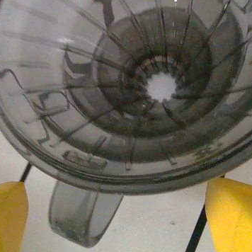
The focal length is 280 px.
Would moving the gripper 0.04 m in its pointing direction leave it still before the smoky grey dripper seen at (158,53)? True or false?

True.

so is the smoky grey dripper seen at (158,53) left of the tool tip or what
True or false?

False.

